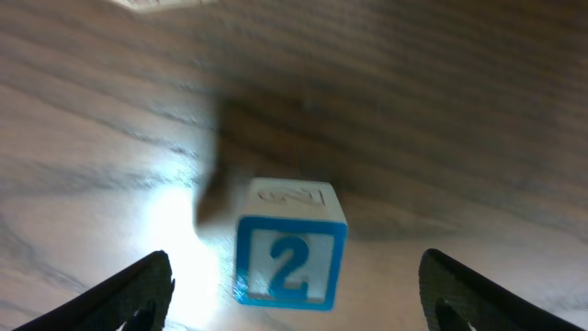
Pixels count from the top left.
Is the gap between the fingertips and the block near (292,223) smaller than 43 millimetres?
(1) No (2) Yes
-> 2
